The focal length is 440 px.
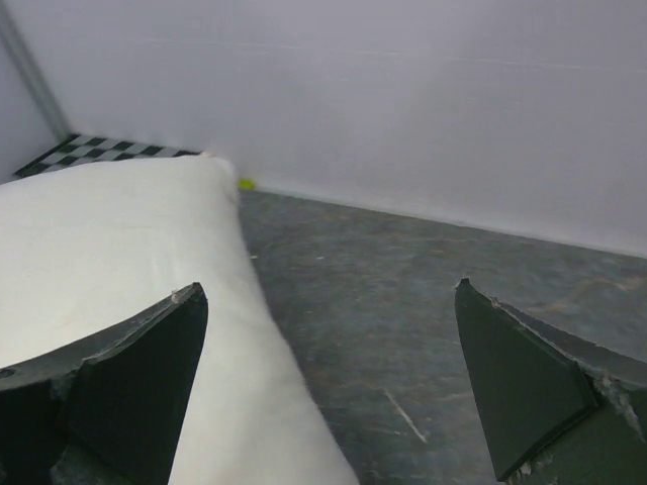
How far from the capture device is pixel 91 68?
2.529 feet

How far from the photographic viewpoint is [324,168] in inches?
27.96

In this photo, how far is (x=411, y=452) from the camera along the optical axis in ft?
1.369

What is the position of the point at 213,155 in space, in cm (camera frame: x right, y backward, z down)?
(-19.6, -79.2, -15.7)

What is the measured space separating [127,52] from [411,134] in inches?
18.91

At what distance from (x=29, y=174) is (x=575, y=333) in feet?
2.986

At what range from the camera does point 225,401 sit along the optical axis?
28.5cm

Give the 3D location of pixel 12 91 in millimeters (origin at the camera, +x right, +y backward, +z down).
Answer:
(-559, -797, -272)

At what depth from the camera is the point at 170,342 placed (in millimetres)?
116

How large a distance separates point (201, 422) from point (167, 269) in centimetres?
13.5

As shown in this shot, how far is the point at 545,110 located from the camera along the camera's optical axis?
519 mm

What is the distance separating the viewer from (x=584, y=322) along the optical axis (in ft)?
1.644

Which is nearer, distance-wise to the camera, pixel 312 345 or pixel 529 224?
pixel 312 345

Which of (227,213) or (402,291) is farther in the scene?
(402,291)

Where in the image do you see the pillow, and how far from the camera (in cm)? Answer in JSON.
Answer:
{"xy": [71, 263], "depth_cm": 36.6}

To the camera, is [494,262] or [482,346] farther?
[494,262]

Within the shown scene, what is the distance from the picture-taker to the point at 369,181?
69.2 cm

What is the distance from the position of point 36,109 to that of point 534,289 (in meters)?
0.921
